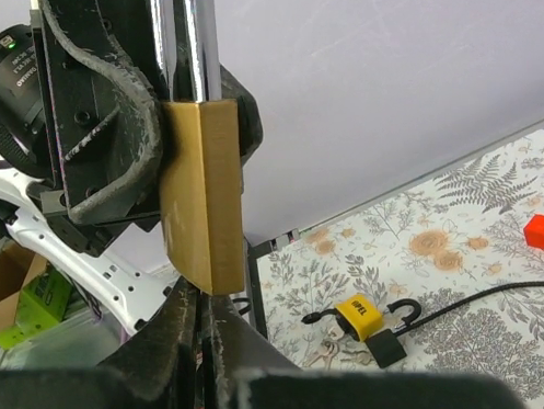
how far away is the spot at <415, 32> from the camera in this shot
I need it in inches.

27.3in

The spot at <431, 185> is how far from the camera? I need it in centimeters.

69.5cm

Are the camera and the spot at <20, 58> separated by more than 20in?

no

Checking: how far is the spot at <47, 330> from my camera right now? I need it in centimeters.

86.2cm

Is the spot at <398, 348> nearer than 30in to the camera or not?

yes

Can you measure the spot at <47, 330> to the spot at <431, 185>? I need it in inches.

28.7in

